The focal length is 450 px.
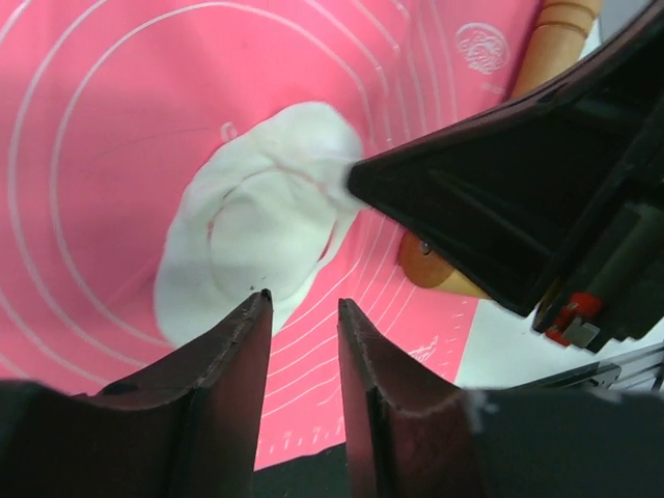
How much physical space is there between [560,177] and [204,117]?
12.4 cm

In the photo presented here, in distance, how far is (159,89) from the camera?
0.157 meters

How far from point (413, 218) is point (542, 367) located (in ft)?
1.131

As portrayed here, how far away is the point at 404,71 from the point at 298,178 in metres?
0.077

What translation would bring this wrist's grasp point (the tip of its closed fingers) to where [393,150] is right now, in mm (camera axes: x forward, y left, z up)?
(11, -32, 53)

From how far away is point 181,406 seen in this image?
60mm

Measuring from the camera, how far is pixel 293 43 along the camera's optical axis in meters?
0.181

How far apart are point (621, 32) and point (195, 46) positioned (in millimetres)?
131

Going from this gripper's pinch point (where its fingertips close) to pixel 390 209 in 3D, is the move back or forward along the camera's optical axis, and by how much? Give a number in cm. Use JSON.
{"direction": "forward", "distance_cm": 2.1}

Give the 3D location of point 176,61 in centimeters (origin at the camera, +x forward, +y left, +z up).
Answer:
(15.7, 5.5, 6.6)

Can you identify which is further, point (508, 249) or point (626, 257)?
point (508, 249)

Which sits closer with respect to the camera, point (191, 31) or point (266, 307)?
point (266, 307)

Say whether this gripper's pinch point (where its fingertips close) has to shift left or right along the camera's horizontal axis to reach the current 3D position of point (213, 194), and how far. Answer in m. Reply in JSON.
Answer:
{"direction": "left", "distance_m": 0.038}

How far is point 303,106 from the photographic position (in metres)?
0.191

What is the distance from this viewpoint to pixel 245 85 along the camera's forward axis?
6.88 inches

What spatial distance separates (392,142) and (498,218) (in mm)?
98

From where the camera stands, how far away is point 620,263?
0.386 feet

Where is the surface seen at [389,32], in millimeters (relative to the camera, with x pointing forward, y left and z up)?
(207, -26, 99)

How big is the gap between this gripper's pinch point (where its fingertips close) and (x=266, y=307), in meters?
0.019

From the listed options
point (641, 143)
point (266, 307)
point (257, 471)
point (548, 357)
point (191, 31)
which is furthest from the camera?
point (548, 357)

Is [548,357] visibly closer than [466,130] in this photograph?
No

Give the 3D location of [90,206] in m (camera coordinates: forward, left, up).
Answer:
(0.155, 0.085, 0.015)

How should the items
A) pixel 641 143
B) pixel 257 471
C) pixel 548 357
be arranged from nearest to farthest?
pixel 641 143, pixel 257 471, pixel 548 357

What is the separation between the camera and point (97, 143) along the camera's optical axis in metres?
0.150

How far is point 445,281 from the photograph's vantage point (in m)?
0.233

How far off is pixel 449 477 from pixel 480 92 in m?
0.259

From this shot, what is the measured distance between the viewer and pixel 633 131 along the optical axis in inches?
4.47
